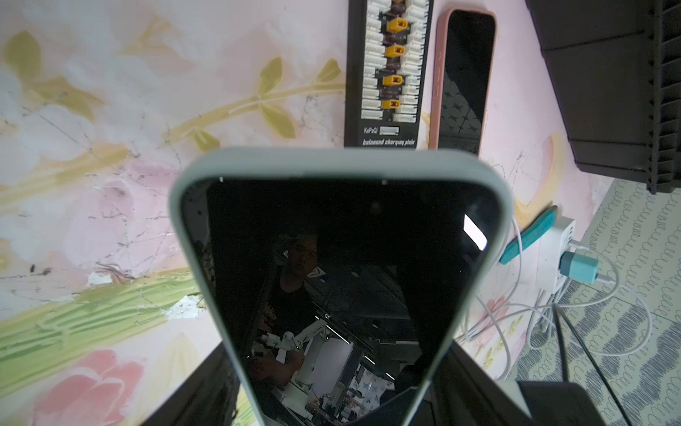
Query: Where along the depth axis is the surface at (69, 63), counting from the camera, in inches? Tell me briefly.
Result: It's about 4.7 in away.
Query: Order the surface at (270, 69) and the surface at (489, 57) by distance to the camera: which is closest? Tell me briefly.
Result: That would be the surface at (270, 69).
Query: How far is the surface at (550, 24) from where the picture was taken, in inches? Tell me briefly.
Result: The surface at (550, 24) sits about 10.5 in away.
Query: Q: distance between the surface at (128, 337) and the surface at (489, 57), in inches? Tell me briefly.
Result: 15.2 in
Query: Hey, which is nearer the camera, the surface at (128, 191) or the surface at (186, 273)? Tell me briefly.
Result: The nearer one is the surface at (128, 191).
Query: The surface at (128, 337) — depth, in inches? Tell me briefly.
Result: It's roughly 6.4 in from the lens.
